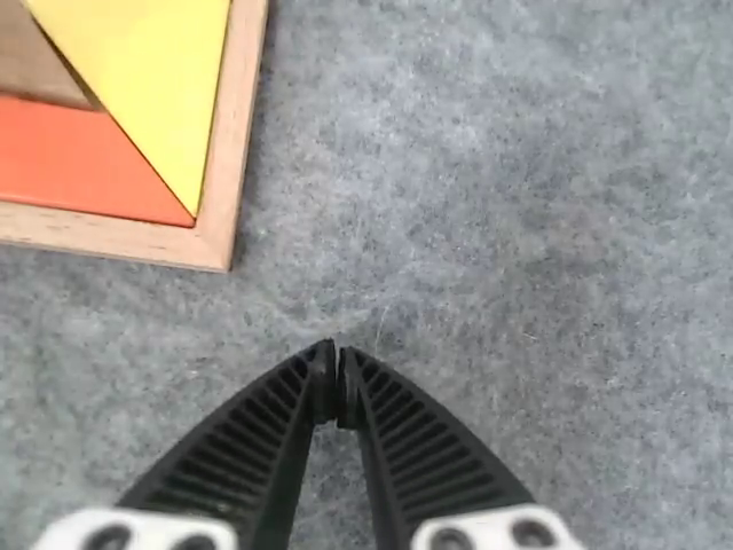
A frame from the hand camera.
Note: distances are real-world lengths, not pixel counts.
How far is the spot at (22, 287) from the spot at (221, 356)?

around 5.1 cm

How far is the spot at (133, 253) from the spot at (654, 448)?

around 15.5 cm

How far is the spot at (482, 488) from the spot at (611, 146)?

around 12.4 cm

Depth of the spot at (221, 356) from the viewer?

around 13.5 cm

